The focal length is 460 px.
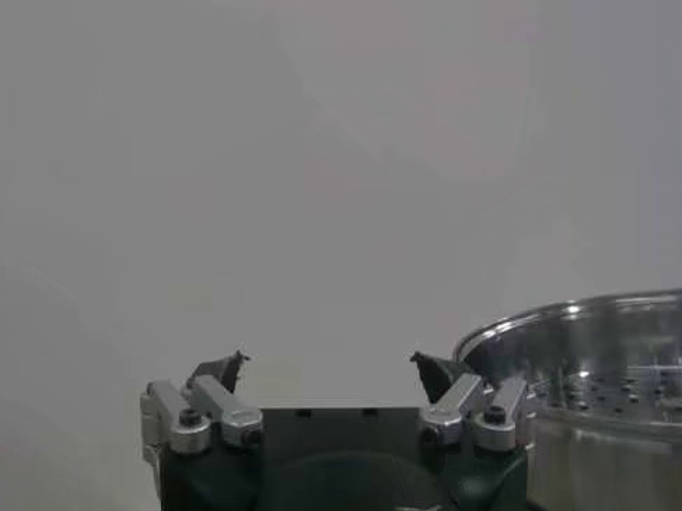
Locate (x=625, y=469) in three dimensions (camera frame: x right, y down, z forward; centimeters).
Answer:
(15.1, 11.4, 25.6)

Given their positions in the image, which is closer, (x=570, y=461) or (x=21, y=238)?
(x=570, y=461)

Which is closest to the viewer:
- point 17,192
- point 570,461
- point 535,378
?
point 570,461

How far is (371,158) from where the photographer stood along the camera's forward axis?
61.0 cm

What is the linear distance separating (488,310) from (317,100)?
0.364 meters

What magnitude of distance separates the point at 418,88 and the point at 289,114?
0.170 metres

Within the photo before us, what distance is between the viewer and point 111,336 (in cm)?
59.6

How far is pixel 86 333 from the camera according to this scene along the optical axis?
59.1cm

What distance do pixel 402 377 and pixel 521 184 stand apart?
306 millimetres

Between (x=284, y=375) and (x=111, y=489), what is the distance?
0.965ft

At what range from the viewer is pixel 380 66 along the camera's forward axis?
1.965ft

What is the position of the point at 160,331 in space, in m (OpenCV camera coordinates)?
(-0.244, 0.102, 0.604)

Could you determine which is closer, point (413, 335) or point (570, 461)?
point (570, 461)

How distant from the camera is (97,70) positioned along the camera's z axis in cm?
56.6

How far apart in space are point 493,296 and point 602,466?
395 millimetres

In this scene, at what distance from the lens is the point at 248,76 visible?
1.922 ft

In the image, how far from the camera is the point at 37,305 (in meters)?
0.580

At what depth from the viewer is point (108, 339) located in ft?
1.956

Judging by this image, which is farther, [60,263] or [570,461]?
[60,263]

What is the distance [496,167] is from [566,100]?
12.4cm

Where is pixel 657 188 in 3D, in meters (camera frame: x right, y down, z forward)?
(0.424, -0.090, 0.650)

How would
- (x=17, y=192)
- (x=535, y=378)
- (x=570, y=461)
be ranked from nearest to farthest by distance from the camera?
1. (x=570, y=461)
2. (x=535, y=378)
3. (x=17, y=192)

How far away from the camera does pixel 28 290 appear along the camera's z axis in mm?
577
